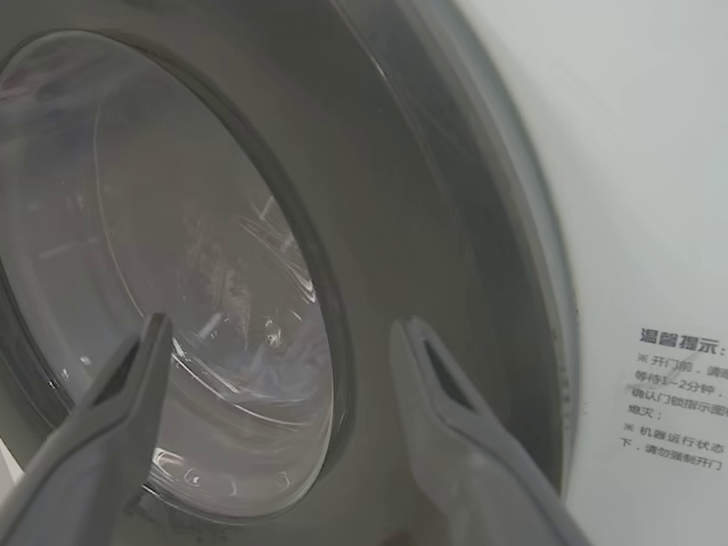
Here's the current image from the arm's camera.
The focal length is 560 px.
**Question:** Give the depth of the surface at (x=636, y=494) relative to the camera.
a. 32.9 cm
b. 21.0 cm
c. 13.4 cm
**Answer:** b. 21.0 cm

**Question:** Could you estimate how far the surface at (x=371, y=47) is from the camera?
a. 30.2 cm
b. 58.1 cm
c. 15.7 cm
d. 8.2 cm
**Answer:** c. 15.7 cm

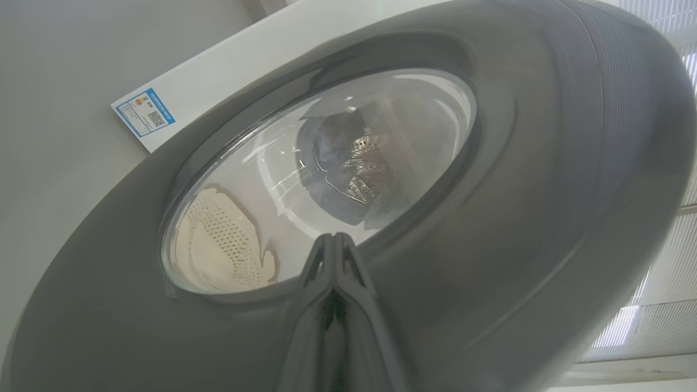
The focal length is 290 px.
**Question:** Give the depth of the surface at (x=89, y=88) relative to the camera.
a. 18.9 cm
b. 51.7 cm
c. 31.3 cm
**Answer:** b. 51.7 cm

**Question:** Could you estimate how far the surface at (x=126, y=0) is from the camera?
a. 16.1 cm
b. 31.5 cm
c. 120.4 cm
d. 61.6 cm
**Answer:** d. 61.6 cm

